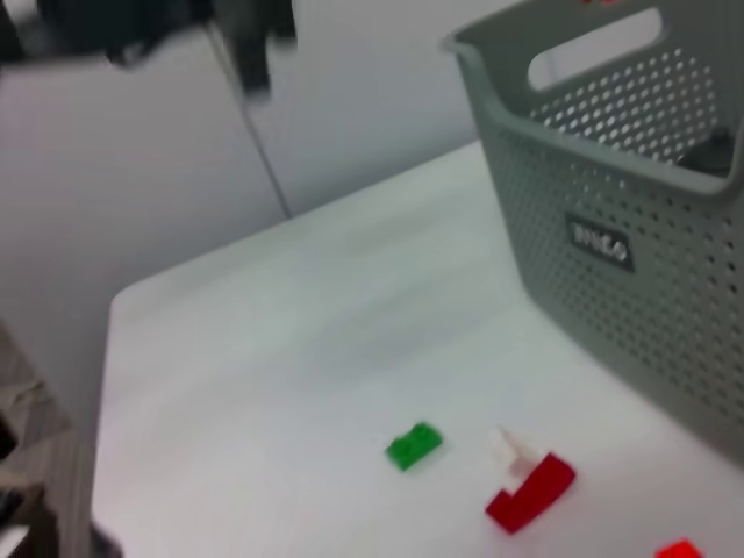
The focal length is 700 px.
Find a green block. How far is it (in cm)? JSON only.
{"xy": [409, 448], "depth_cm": 40.9}
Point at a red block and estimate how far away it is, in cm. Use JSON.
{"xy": [553, 476], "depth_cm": 35.6}
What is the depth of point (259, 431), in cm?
48.3
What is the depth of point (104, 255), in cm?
82.3
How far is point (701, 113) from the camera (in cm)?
54.5
